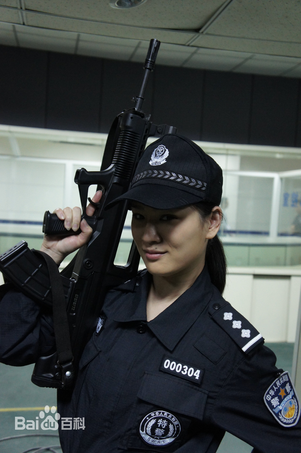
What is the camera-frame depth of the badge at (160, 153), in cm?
95.0
